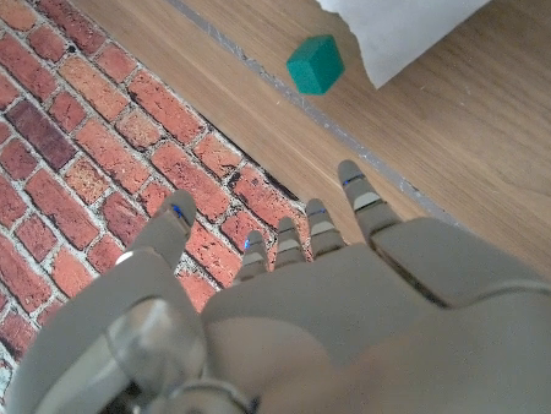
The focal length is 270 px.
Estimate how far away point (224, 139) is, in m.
0.538
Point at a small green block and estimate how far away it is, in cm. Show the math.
Pixel: (314, 64)
Edge pixels: (304, 41), (328, 90)
Size in pixels = sqrt((328 - 304)^2 + (90 - 41)^2) = 55 px
Actual size: about 3.6 cm
Distance from the camera = focal length * actual size / size in pixels = 270 * 3.6 / 55 = 17.7 cm
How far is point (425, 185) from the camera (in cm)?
22.6
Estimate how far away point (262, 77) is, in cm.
27.8
